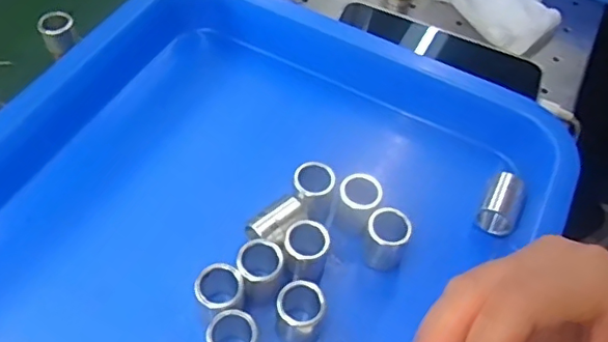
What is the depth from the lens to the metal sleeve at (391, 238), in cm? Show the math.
Edge pixels: (387, 207), (387, 270)
Physical size across the line of sight ≈ 3.5 cm
Size in pixels = 270 - 207 = 63 px
Focal length ≈ 580 px
Depth = focal length × physical size / size in pixels = 580 × 3.5 / 63 = 32.2 cm
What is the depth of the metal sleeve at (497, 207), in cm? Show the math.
Edge pixels: (515, 174), (490, 234)
Physical size across the line of sight ≈ 3.8 cm
Size in pixels = √((515 - 490)² + (234 - 174)²) = 65 px
Depth = focal length × physical size / size in pixels = 580 × 3.8 / 65 = 33.9 cm
